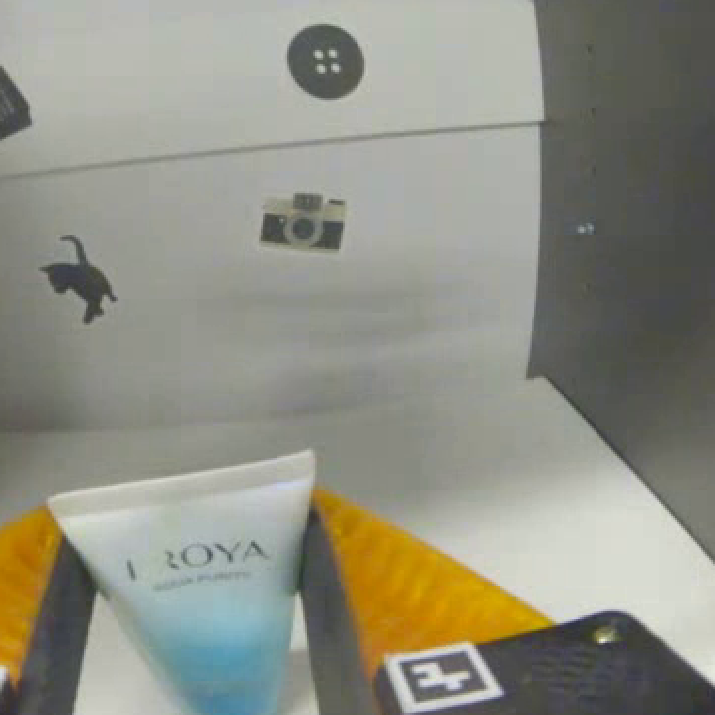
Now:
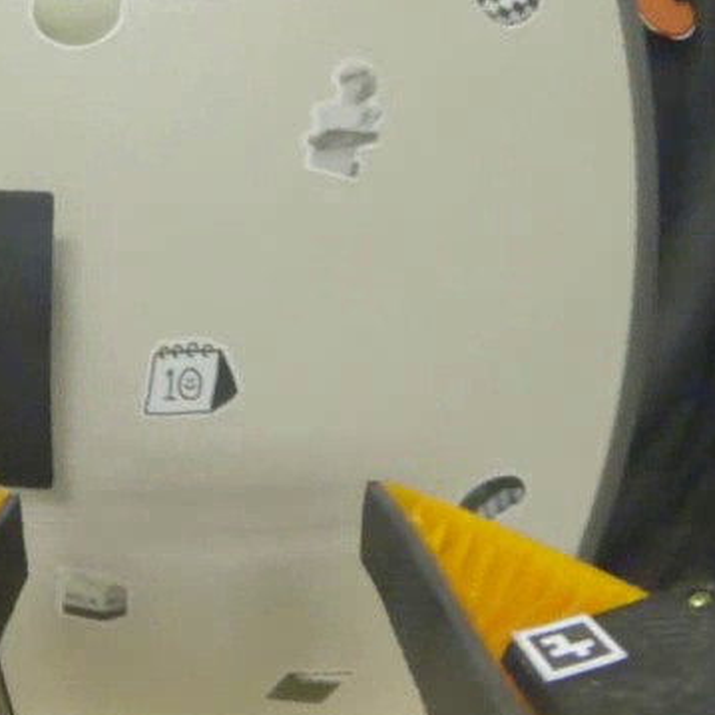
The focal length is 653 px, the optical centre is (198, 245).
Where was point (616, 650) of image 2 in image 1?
on the gripper
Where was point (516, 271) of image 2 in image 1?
out of view
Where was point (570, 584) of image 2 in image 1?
on the gripper
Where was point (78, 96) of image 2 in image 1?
out of view
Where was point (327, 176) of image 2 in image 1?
out of view
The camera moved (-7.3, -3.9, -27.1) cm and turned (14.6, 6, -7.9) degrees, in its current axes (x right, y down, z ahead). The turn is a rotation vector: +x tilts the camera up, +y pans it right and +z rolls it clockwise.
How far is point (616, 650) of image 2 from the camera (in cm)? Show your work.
Match in image 1: it moves with the camera, so can't triangulate
Depth by eye ≈ 5.9 cm
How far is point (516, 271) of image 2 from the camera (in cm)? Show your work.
Match in image 1: out of view, so can't triangulate
Depth by eye ≈ 30.4 cm
